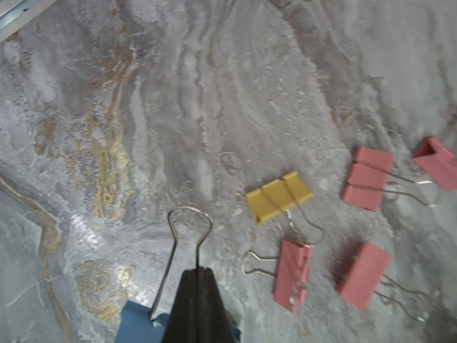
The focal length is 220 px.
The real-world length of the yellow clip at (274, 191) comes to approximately 2.0 inches.
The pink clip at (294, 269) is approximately 1.0 inches in width.
